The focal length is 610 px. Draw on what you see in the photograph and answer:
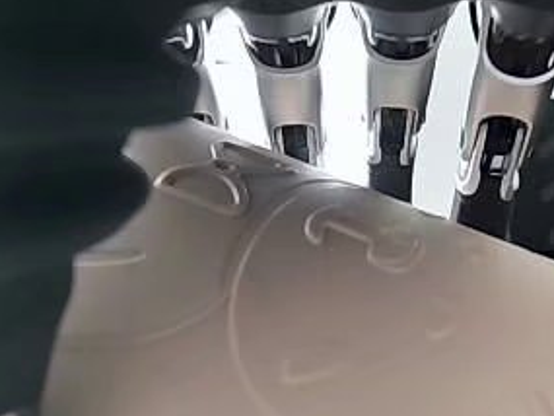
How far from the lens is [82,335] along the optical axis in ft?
0.29

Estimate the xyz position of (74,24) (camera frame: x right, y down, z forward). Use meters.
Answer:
(-0.016, -0.015, 0.053)

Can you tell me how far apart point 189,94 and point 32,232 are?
0.077 feet

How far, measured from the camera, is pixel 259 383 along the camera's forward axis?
0.08 m

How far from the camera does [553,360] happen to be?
0.279ft

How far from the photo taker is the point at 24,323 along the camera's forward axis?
0.207 feet

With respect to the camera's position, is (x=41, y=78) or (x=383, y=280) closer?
(x=41, y=78)

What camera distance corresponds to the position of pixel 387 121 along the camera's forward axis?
15.1 centimetres

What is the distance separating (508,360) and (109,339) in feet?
0.19

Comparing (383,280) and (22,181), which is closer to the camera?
(22,181)

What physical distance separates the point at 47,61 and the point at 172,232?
1.89 inches

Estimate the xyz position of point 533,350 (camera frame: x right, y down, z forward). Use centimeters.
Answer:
(3.8, 2.1, 8.6)

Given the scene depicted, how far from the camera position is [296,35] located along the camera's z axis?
0.376 feet

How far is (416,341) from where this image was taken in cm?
8.7

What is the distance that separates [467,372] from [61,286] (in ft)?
0.18

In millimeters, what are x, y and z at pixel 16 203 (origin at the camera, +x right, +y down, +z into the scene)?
(-23, 0, 56)

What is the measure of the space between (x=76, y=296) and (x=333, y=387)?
4.1 cm

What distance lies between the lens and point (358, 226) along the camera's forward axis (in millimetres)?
98

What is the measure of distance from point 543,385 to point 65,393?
0.07 meters

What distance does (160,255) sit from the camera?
96 mm
